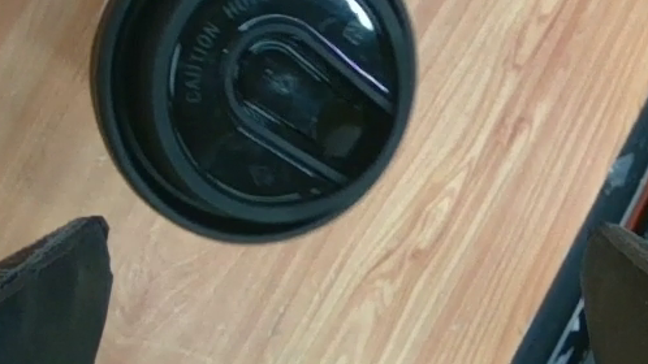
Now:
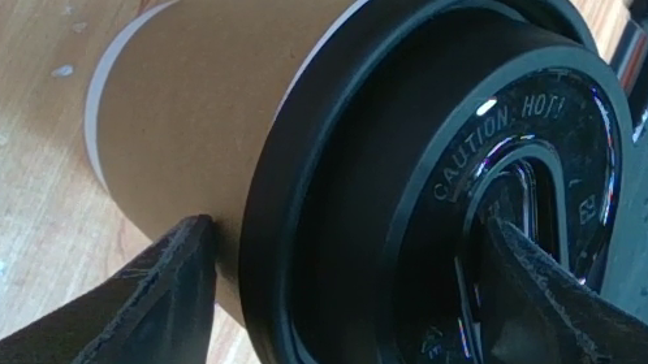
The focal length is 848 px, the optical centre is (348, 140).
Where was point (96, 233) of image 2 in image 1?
hidden
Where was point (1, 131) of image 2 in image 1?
hidden
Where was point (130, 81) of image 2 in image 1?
hidden
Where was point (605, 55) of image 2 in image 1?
out of view
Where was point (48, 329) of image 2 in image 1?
on the gripper
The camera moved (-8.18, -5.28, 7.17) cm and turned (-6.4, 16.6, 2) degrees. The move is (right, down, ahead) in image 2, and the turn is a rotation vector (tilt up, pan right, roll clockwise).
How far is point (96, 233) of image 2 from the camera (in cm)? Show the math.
Match in image 1: hidden, so can't triangulate
Estimated depth: about 21.4 cm
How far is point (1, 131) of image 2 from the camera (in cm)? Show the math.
Match in image 1: hidden, so can't triangulate
Estimated depth: about 19.2 cm
